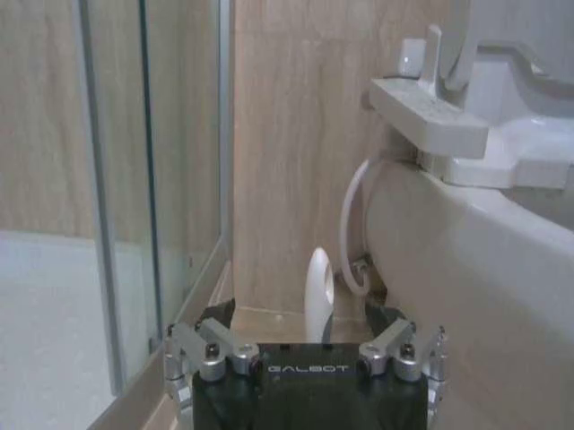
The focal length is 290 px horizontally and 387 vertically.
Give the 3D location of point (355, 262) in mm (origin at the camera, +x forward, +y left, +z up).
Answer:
(782, -179, -85)

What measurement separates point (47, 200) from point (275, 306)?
0.665 m

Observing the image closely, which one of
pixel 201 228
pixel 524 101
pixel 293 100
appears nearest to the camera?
pixel 524 101

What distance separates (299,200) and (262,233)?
127 millimetres

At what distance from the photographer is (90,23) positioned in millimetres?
261

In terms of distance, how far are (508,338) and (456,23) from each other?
325 mm

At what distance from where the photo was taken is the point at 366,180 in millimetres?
627

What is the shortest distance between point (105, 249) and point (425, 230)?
42.2 centimetres

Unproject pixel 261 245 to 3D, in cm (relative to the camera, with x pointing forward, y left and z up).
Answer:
(83.7, 7.9, -5.6)

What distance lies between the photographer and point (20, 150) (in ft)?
2.493

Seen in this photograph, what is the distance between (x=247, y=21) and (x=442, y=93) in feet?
1.573

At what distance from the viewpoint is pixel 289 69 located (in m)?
0.734

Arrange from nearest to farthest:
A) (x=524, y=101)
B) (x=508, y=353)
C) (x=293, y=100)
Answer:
(x=508, y=353), (x=524, y=101), (x=293, y=100)

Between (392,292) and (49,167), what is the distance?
89.0 centimetres

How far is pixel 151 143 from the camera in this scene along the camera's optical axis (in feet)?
1.366

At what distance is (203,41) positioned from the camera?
56.1cm

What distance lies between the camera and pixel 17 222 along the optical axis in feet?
2.615

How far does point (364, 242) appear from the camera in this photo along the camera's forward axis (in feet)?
2.408

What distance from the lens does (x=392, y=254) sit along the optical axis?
0.551 metres

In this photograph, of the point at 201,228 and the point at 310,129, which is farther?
the point at 310,129

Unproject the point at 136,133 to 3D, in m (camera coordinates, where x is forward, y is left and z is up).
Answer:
(0.371, 0.195, 0.084)

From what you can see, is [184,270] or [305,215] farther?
[305,215]
